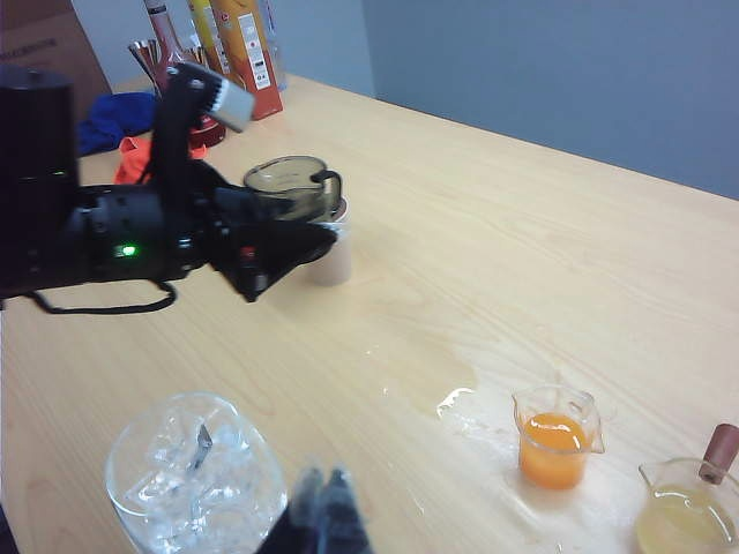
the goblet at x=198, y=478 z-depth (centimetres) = 26.5
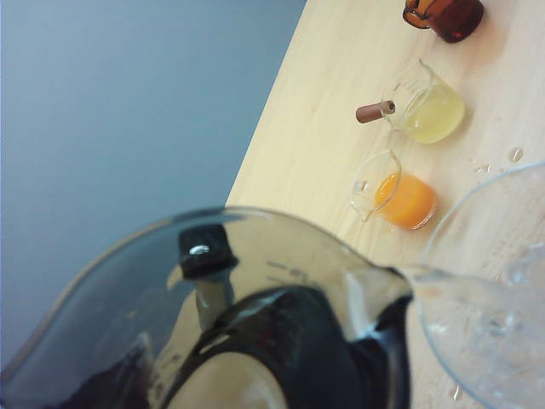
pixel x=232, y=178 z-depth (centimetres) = 76.7
